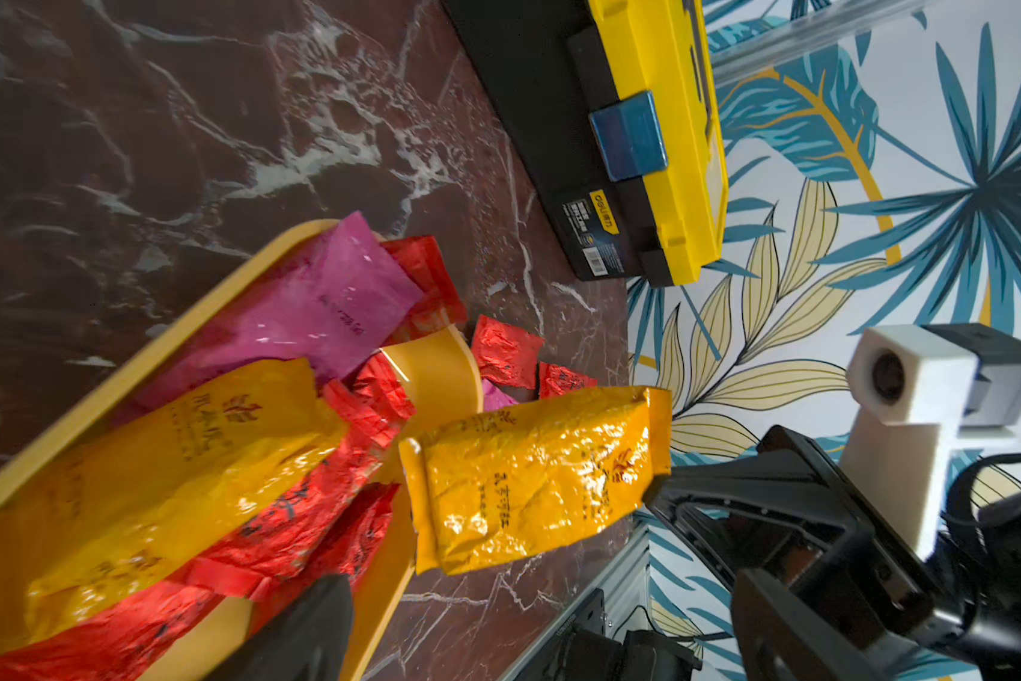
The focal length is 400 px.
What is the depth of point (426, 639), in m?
0.33
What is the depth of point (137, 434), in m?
0.15
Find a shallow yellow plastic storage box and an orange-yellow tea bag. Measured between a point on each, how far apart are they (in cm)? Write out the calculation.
Shallow yellow plastic storage box: at (435, 364), depth ≈ 28.9 cm
Orange-yellow tea bag: at (524, 477), depth ≈ 15.3 cm
Difference across the image ≈ 7.8 cm
Depth difference = 28.9 − 15.3 = 13.6 cm
Total distance = √(difference across the image² + depth difference²) = √(7.8² + 13.6²) = 15.7 cm
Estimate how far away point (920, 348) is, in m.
0.15
